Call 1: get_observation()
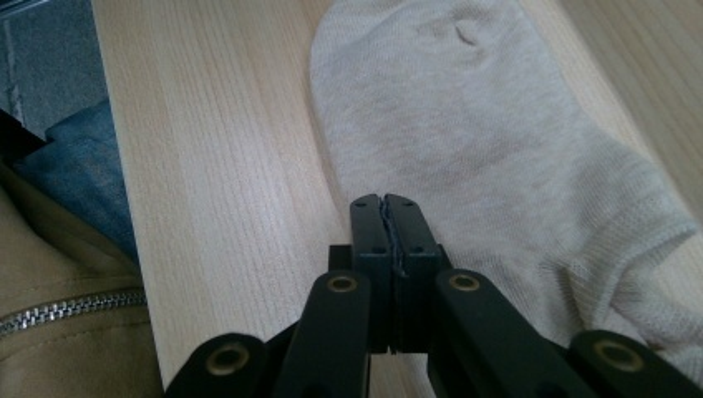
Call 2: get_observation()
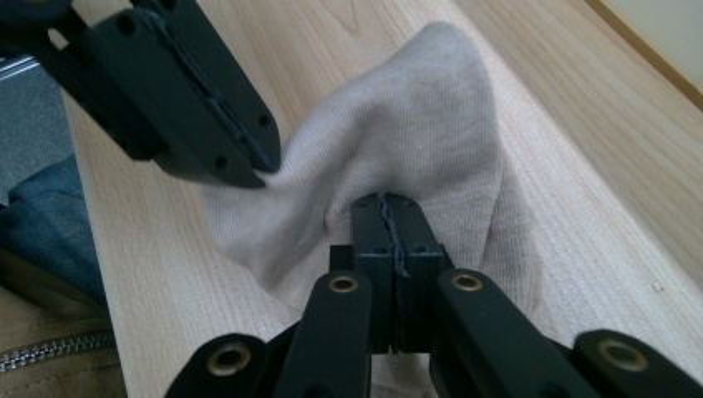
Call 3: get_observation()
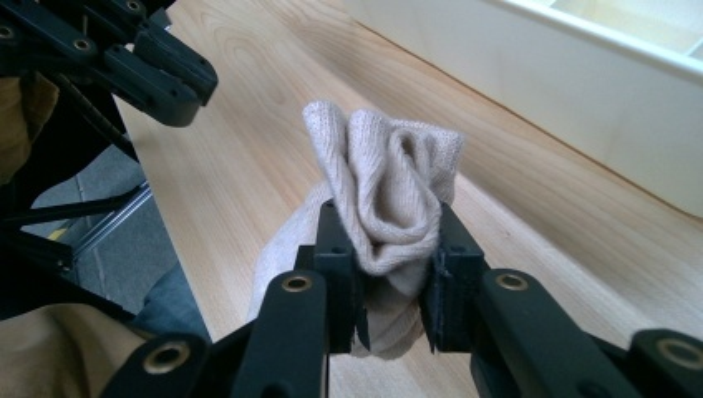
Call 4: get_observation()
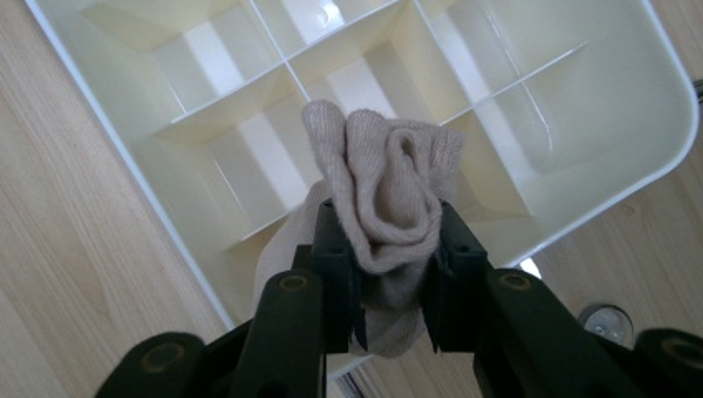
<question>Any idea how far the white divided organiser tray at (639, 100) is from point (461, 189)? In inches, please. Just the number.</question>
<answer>3.5</answer>
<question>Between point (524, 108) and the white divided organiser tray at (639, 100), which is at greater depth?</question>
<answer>point (524, 108)</answer>
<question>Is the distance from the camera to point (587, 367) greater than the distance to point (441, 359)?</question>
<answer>Nope</answer>
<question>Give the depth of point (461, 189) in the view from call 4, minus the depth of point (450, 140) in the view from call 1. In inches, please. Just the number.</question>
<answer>3.6</answer>
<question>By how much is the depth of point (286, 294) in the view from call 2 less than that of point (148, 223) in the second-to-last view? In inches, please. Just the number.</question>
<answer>47.9</answer>
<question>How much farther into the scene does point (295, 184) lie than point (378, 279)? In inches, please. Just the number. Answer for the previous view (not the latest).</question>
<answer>6.0</answer>
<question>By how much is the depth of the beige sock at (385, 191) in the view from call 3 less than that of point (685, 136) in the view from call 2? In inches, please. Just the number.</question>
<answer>1.6</answer>
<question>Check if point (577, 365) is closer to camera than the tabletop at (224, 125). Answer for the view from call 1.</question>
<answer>Yep</answer>
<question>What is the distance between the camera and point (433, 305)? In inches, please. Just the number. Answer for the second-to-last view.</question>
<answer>3.0</answer>
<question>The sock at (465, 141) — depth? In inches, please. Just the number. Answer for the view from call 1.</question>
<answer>4.6</answer>
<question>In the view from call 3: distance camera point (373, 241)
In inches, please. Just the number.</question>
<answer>3.1</answer>
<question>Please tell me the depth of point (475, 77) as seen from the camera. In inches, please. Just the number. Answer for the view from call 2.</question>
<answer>3.2</answer>
